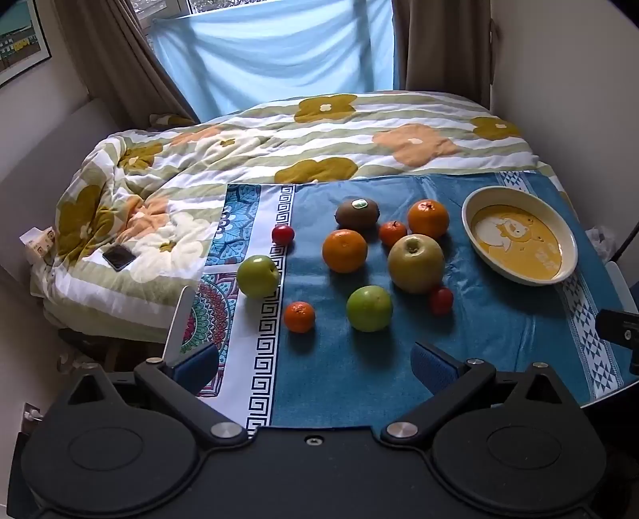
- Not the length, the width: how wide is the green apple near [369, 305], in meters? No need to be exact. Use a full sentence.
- To grasp the green apple near [369, 305], the gripper must open about 0.05 m.
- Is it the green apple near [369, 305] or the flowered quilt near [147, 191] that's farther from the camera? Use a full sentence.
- Checking the green apple near [369, 305] against the flowered quilt near [147, 191], the farther from the camera turns out to be the flowered quilt.
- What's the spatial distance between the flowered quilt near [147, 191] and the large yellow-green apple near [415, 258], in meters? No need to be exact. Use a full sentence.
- A string stretched from the flowered quilt near [147, 191] to the large yellow-green apple near [415, 258] would measure 1.04 m.
